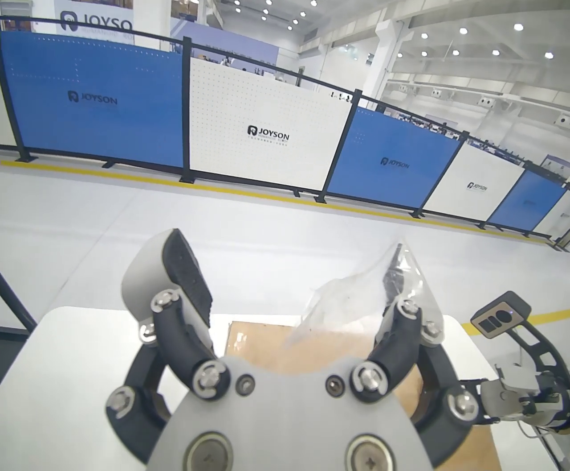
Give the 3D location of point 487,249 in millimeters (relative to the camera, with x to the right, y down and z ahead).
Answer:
(2782, 190, 2870)

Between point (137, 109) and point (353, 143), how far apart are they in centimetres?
208.5

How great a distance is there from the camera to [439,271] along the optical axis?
2.087 m

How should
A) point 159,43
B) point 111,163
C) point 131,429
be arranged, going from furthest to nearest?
point 111,163
point 159,43
point 131,429

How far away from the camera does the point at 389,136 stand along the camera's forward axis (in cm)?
229.3

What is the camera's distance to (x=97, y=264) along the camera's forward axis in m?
1.177

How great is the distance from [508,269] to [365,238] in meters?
2.080

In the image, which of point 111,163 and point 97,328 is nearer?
point 97,328

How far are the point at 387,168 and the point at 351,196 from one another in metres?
0.527

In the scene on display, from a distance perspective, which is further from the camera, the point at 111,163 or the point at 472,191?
the point at 472,191

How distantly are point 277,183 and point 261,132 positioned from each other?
0.567 m

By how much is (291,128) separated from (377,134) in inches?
37.05

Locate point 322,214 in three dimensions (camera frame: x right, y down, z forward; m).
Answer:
(0.360, -0.239, 2.383)

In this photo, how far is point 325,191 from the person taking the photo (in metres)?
2.601

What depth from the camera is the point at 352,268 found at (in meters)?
1.765

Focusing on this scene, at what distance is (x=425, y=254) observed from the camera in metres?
2.281

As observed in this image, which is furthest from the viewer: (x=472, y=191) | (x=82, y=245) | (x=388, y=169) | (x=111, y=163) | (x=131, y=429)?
(x=472, y=191)

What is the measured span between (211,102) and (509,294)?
225.0 centimetres

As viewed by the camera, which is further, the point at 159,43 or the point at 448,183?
the point at 448,183

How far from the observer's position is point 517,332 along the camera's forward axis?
0.249 m

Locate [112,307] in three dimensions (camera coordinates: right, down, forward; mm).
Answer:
(-884, 356, 1013)

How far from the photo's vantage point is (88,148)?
1882 millimetres

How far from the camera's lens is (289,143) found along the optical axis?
218.2 centimetres
